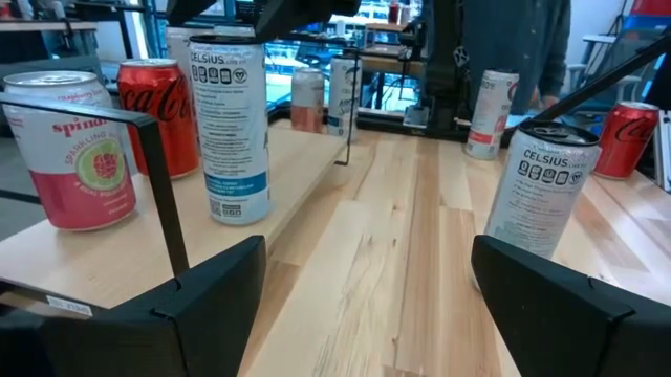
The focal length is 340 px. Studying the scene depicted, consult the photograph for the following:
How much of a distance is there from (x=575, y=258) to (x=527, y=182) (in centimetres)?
19.3

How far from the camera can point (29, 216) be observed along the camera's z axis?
66.74 inches

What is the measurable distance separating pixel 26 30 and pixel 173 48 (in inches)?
124.42

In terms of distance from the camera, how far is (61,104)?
18.7 cm

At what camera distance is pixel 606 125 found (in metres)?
0.563

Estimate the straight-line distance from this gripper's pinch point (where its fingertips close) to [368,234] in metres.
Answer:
0.286

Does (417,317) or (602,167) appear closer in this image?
(417,317)

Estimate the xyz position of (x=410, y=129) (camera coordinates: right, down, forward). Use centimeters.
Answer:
(15.4, -13.4, 72.5)

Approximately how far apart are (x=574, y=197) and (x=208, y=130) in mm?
290

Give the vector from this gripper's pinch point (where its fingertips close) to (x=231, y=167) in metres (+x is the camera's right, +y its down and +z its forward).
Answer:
(-0.100, -0.040, 0.175)

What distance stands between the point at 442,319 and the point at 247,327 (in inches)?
9.40

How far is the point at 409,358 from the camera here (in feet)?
0.829

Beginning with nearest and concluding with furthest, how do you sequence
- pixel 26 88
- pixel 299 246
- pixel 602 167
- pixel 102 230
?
pixel 26 88
pixel 102 230
pixel 299 246
pixel 602 167

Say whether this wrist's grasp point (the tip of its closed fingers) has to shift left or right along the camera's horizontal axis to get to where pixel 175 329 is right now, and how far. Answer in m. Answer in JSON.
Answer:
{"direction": "left", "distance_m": 0.038}

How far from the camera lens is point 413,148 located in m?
0.662

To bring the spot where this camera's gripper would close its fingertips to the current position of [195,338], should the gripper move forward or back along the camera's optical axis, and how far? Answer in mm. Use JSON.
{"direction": "back", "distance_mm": 45}

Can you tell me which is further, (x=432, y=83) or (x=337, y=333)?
(x=432, y=83)

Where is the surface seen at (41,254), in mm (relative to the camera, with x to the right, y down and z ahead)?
(-226, 48, 256)

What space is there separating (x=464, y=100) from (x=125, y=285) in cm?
66.7

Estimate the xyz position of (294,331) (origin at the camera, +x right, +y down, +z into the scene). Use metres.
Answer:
(-0.035, 0.110, 0.267)

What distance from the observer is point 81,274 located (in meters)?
0.241

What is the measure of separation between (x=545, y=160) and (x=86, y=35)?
363.2 centimetres

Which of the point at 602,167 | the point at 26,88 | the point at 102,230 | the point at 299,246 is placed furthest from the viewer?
the point at 602,167

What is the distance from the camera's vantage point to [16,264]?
0.246 metres

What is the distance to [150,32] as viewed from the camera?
354.0cm

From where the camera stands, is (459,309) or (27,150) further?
(459,309)

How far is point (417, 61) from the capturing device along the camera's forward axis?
1.720 m
